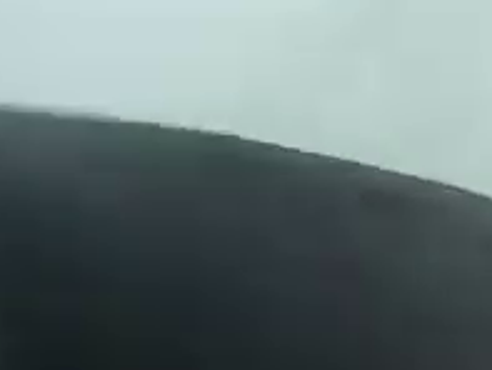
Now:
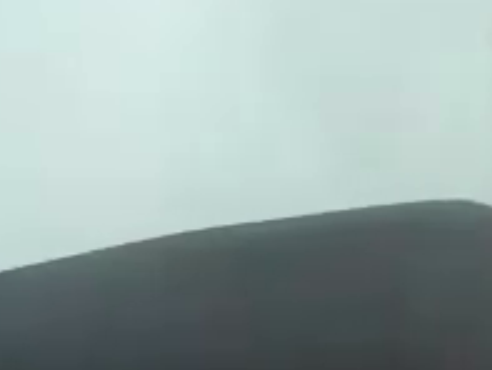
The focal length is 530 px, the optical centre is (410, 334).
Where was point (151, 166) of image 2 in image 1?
[226, 63]
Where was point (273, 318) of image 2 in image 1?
[289, 264]
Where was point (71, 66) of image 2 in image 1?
out of view
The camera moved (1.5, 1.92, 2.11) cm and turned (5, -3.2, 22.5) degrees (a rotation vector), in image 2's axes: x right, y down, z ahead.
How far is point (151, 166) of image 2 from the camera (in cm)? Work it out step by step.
Same point in image 1: (226, 63)
Lens distortion: too large to triangulate
Depth by eye ≈ 38.8 cm
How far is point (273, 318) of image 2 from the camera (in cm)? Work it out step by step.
Same point in image 1: (289, 264)
Lens distortion: small
Corrected for the turn = (289, 264) rotated by (-5, 3.2, -22.5) degrees = (311, 355)
Parallax in x = 311 − 273 = 38 px
Pixels from centre = 311 − 410 = -99 px
Depth = (focal length × move right − pixels from centre × move ahead) ÷ parallax = (530 × 1.5 − (-99) × 2.11) ÷ 38 = (795 − (-208.89)) ÷ 38 = 1003.89 ÷ 38 = 26.4 cm
